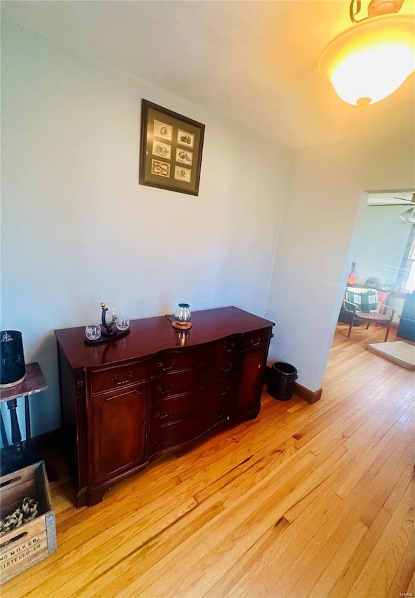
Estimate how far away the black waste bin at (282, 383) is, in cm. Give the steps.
Endpoints: (282, 362), (283, 401)
Physical size ~ 39.4 cm
Apparent size = sqrt((283 - 282)**2 + (401 - 362)**2) = 39 px
Focal length ~ 240 px
Depth = focal length * physical size / apparent size = 240 * 39.4 / 39 = 242.5 cm
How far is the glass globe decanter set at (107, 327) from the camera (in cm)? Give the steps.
Endpoints: (85, 328), (130, 327)
Physical size ~ 27.3 cm
Apparent size = sqrt((130 - 85)**2 + (328 - 327)**2) = 45 px
Depth = focal length * physical size / apparent size = 240 * 27.3 / 45 = 145.6 cm
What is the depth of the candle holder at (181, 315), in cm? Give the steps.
Endpoints: (181, 303), (181, 330)
Physical size ~ 19.2 cm
Apparent size = 330 - 303 = 27 px
Depth = focal length * physical size / apparent size = 240 * 19.2 / 27 = 170.7 cm
